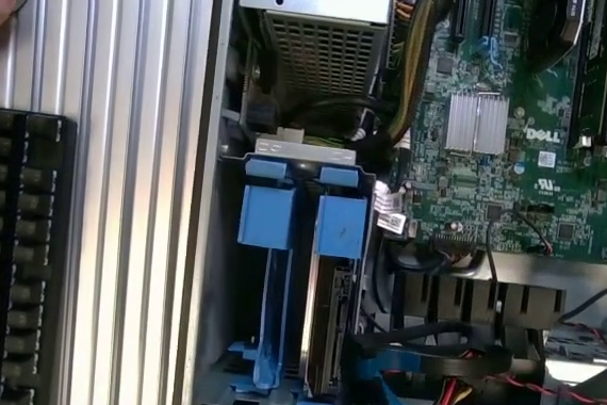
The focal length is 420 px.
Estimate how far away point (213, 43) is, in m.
0.170
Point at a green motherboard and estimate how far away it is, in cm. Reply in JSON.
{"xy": [600, 203], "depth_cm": 32.5}
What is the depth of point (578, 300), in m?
0.341
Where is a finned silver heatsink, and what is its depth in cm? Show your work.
Position in the image: (476, 125)
Endpoints: (474, 152), (480, 94)
Span in the image = √((480 − 474)² + (152 − 94)²) = 58 px
True span ≈ 4.4 cm
Depth = focal length × true span / span in the image = 420 × 4.4 / 58 = 31.9 cm
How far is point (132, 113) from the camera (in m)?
0.342
